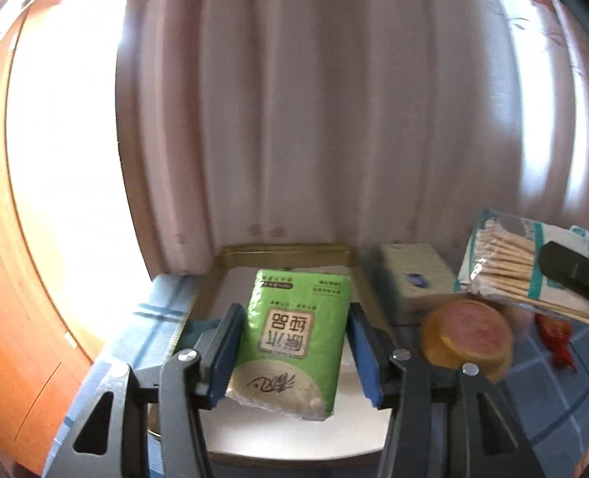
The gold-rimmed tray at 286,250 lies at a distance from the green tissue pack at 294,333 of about 26 centimetres.
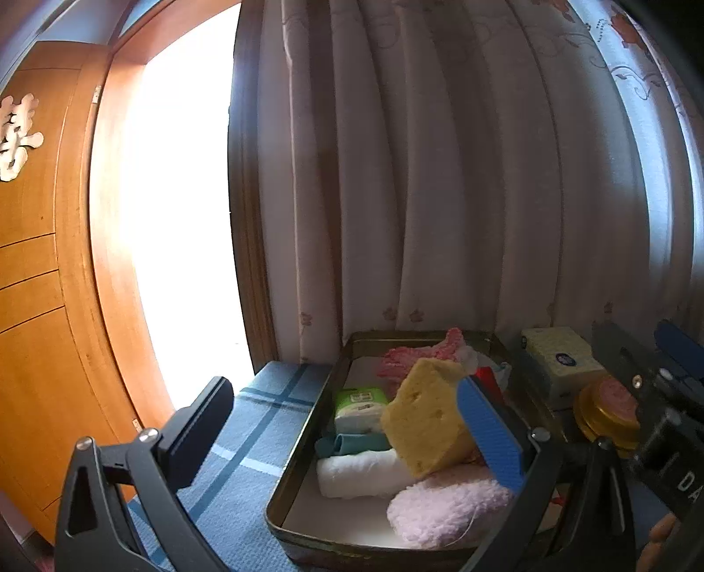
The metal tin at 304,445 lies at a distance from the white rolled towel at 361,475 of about 5 centimetres.
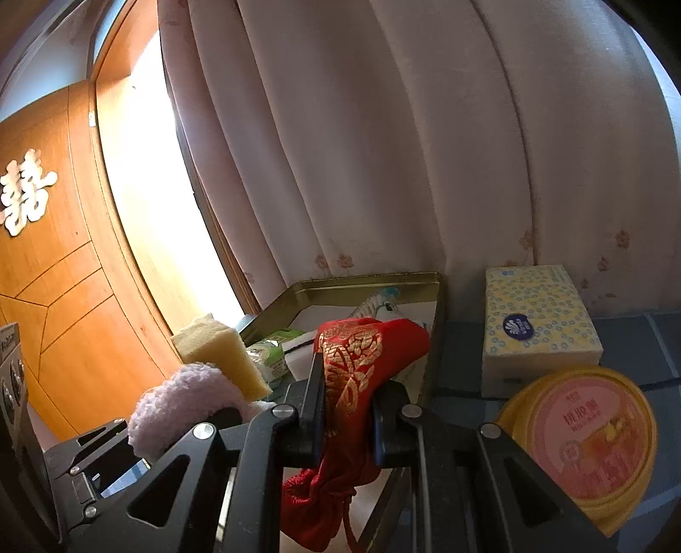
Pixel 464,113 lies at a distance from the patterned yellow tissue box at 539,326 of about 17 centimetres.
